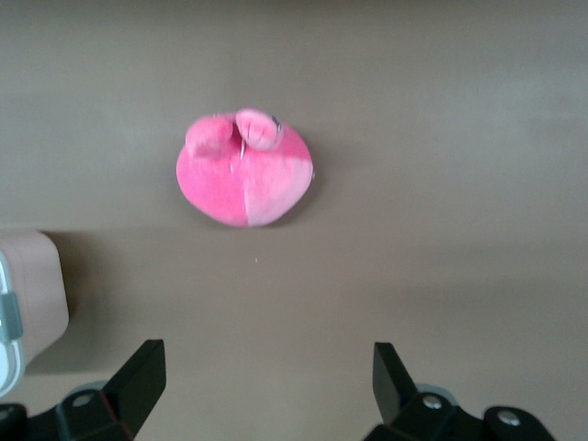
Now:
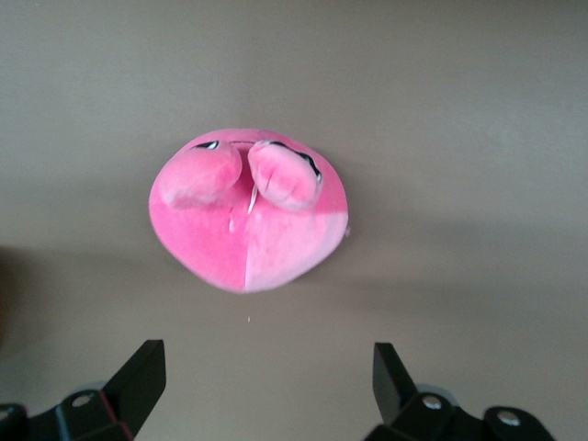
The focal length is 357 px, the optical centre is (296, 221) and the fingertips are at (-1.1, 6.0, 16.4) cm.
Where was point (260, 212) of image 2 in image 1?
[248, 157]
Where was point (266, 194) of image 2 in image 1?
[249, 140]
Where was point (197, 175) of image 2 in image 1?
[207, 129]
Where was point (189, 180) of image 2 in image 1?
[203, 133]
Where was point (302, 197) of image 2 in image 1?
[269, 136]
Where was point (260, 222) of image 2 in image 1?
[249, 164]
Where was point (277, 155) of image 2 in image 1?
[251, 114]
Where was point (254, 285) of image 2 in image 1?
[252, 210]
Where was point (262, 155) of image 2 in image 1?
[243, 114]
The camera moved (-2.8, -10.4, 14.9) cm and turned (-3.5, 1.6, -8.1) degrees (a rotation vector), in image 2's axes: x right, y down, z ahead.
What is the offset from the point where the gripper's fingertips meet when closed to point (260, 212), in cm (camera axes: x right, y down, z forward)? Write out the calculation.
In image 1: (248, 157)
Lens distortion: small
Corrected for the turn = (248, 157) rotated by (3.5, -1.6, 8.1) degrees = (248, 127)
Shift in y = 127 - 212 = -85 px
Pixels from centre = 127 - 221 = -94 px
Depth = (focal length · move down - pixels from centre · move ahead) / shift = (357 · (-10.4) - (-94) · 14.9) / (-85) = (-3712.8 - (-1400.6)) / (-85) = -2312.2 / (-85) = 27.2 cm
Right of the camera = (x - centre x) · depth / focal length = (260 - 296) · 27.2 / 357 = -2.7 cm
Down from the camera = (y - centre y) · depth / focal length = (212 - 221) · 27.2 / 357 = -0.7 cm
From the fingertips = (right, down, depth) - fingertips = (-2.7, -0.7, 27.2) - (-1.1, 6.0, 16.4) = (-1.6, -6.7, 10.8) cm
Is that point where the fingertips would close? no
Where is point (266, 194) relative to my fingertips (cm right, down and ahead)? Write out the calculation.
In image 1: (249, 140)
Lens distortion: small
Corrected for the turn = (249, 140) rotated by (3.5, -1.6, 8.1) degrees = (252, 110)
Shift in y = 110 - 194 = -84 px
Pixels from centre = 110 - 221 = -111 px
Depth = (focal length · move down - pixels from centre · move ahead) / shift = (357 · (-10.4) - (-111) · 14.9) / (-84) = (-3712.8 - (-1653.9)) / (-84) = -2058.9 / (-84) = 24.5 cm
Right of the camera = (x - centre x) · depth / focal length = (266 - 296) · 24.5 / 357 = -2.1 cm
Down from the camera = (y - centre y) · depth / focal length = (194 - 221) · 24.5 / 357 = -1.9 cm
From the fingertips = (right, down, depth) - fingertips = (-2.1, -1.9, 24.5) - (-1.1, 6.0, 16.4) = (-1.0, -7.9, 8.1) cm
Is that point where the fingertips would close? no
